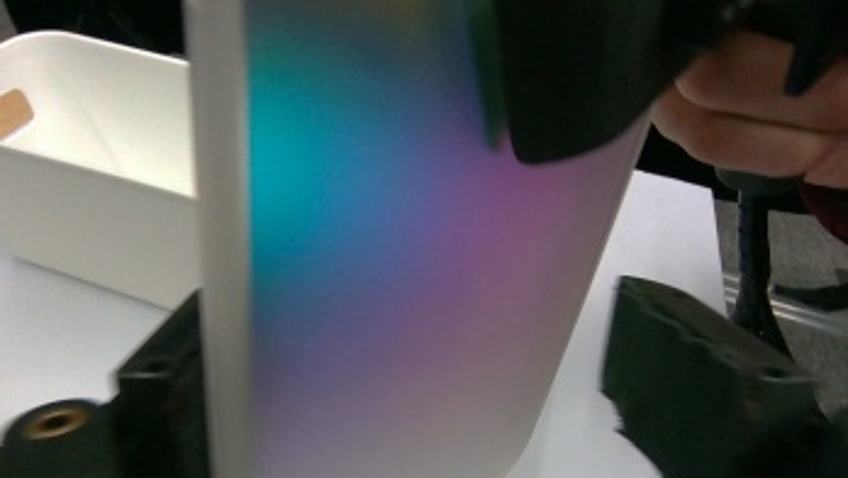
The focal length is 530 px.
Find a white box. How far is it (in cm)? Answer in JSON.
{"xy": [76, 186], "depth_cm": 22.5}
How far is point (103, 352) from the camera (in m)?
0.27
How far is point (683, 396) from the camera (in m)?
0.08
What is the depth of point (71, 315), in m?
0.28
